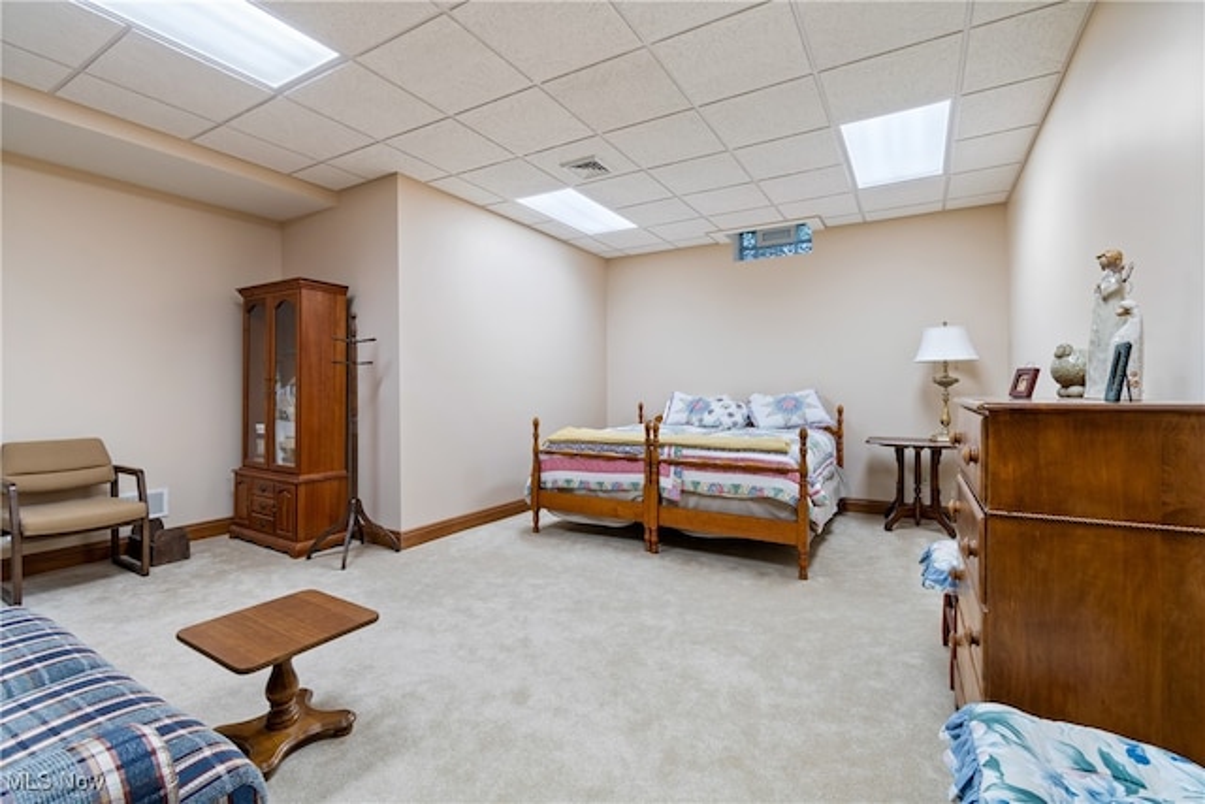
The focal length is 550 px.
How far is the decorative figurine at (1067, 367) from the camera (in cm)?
167.9
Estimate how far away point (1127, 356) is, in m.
1.39
